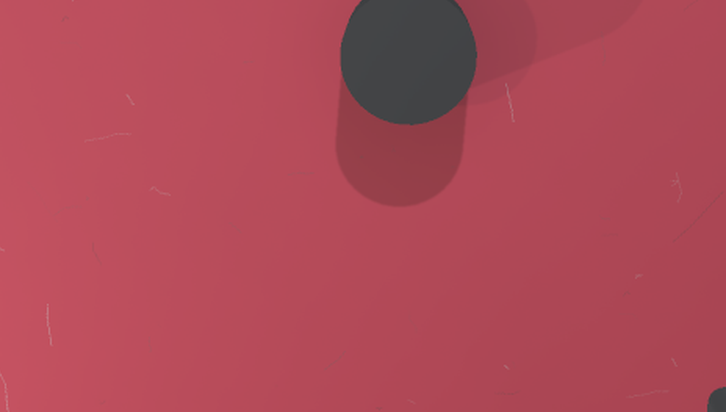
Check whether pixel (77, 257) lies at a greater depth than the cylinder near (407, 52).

Yes.

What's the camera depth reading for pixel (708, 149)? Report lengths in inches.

16.8 in.

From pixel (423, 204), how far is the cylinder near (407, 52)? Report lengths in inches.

2.9 in.

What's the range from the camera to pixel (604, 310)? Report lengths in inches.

17.7 in.

